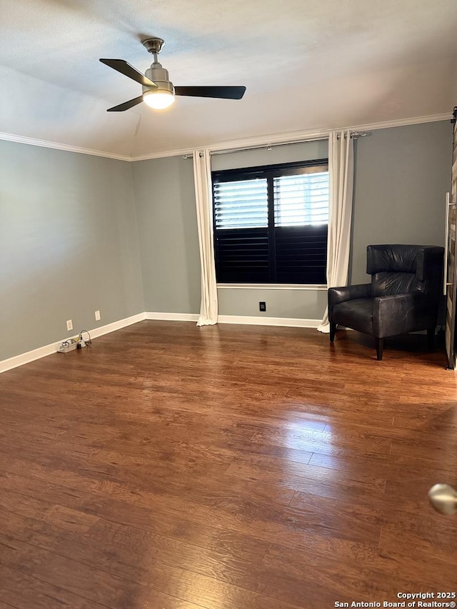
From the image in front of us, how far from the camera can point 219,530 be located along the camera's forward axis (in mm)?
1887

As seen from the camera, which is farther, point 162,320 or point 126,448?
point 162,320

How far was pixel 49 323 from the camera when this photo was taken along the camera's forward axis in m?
4.83

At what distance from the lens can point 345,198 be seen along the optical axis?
4828mm

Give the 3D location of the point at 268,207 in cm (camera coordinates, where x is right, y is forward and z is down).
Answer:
(54, 534, -131)

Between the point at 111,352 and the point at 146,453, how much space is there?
7.88 feet

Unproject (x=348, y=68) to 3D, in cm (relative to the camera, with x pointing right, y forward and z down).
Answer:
(110, 363, -218)

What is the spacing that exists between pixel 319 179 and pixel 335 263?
109 centimetres

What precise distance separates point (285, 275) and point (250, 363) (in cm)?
175

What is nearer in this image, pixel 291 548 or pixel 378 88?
pixel 291 548

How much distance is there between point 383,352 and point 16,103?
4.45 m

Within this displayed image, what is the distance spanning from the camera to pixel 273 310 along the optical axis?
5.60 meters

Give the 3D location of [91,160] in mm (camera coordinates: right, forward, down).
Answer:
(-1852, 5344, -1944)

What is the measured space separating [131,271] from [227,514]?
468cm

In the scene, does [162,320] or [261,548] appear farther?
[162,320]

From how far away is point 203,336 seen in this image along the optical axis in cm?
525

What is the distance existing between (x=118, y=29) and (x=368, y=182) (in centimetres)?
323

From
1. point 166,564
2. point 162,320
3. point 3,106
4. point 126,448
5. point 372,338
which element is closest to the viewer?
point 166,564

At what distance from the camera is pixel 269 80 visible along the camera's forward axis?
391cm

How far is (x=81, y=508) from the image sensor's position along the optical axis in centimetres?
210

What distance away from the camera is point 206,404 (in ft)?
10.6

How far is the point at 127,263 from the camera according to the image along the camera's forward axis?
6.05m

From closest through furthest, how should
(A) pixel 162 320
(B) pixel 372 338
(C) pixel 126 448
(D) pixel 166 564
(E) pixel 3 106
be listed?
(D) pixel 166 564
(C) pixel 126 448
(E) pixel 3 106
(B) pixel 372 338
(A) pixel 162 320
